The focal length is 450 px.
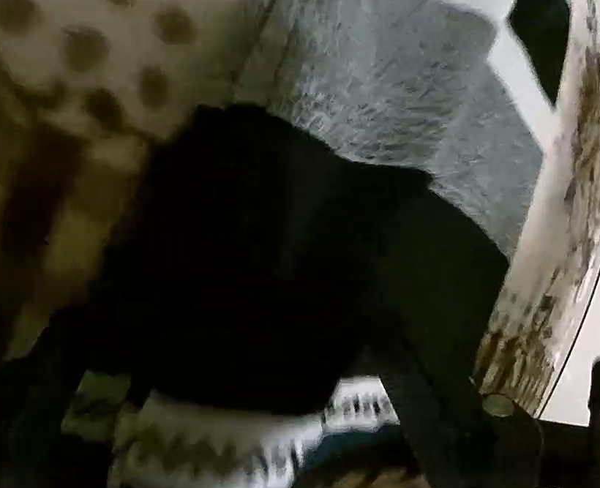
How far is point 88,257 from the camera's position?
0.365 feet

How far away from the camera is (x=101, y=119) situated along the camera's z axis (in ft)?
0.336

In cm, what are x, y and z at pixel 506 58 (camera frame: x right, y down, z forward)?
(11.5, -9.4, 21.0)

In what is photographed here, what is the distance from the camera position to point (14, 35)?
0.264ft

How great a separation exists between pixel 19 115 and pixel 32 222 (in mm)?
27

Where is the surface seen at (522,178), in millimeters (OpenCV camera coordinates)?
(144, -38, 263)

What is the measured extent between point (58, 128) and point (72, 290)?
4.4 cm

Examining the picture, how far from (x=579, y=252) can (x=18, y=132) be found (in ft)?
1.928

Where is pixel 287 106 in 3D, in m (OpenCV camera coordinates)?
(-0.003, -0.041, 0.132)

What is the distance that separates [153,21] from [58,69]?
29 millimetres

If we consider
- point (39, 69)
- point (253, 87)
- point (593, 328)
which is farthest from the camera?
point (593, 328)

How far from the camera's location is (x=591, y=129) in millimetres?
410

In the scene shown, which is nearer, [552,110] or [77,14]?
[77,14]

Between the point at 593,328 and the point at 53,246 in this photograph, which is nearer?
the point at 53,246

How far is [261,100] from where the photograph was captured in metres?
0.129

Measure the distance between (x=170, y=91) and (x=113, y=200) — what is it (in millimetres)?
33

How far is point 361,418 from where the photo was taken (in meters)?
0.194

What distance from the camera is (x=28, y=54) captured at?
0.084 meters

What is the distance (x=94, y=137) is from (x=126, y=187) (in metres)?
0.016

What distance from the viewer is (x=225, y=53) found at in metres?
0.120

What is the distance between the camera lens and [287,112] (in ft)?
0.434

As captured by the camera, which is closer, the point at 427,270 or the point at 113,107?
the point at 113,107

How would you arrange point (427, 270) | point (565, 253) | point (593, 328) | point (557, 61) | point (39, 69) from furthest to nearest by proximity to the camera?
point (593, 328) → point (565, 253) → point (557, 61) → point (427, 270) → point (39, 69)
